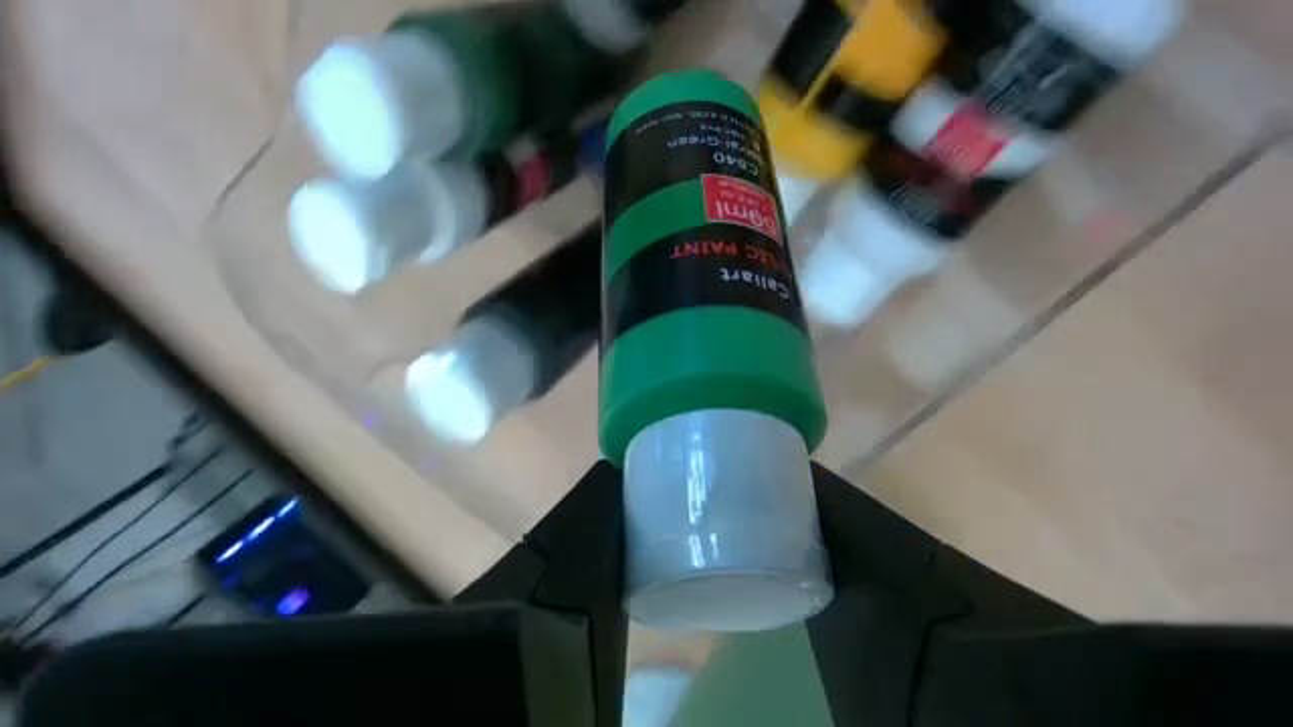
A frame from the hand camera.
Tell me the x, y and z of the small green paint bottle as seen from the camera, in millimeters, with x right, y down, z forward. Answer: [8, 3, 87]
